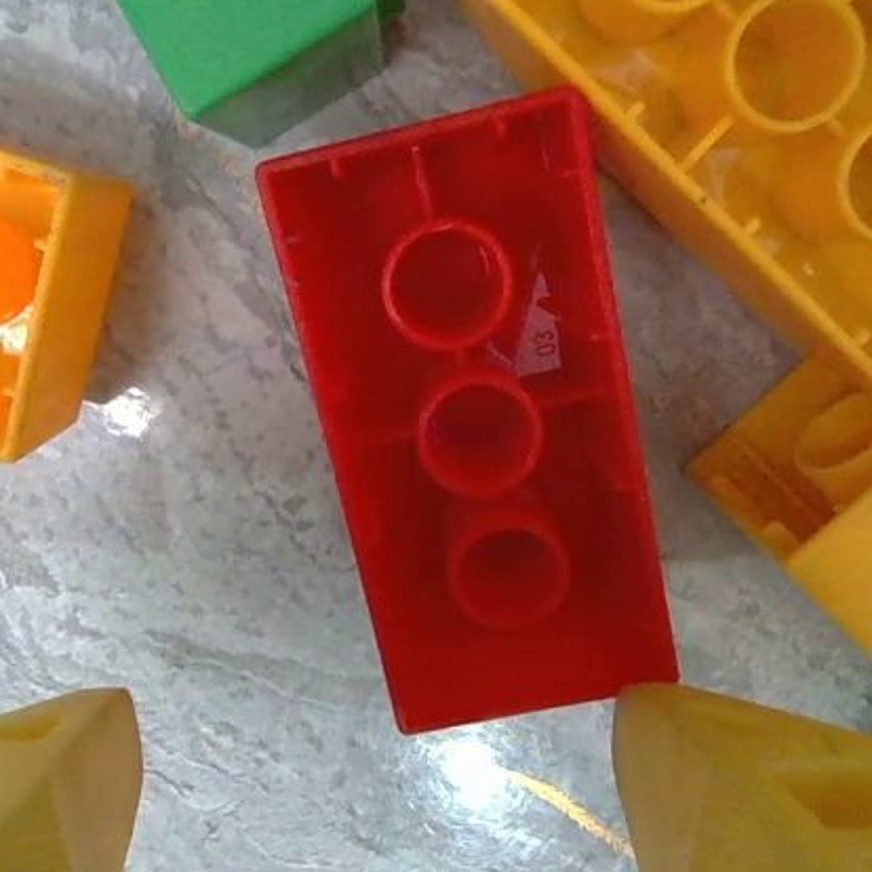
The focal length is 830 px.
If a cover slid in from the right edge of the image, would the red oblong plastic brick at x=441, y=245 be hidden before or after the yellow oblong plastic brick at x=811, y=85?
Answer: after
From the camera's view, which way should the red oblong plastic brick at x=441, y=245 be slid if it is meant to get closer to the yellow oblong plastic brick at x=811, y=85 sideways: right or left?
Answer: right
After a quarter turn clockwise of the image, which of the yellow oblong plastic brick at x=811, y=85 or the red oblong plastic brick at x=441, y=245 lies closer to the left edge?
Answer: the red oblong plastic brick
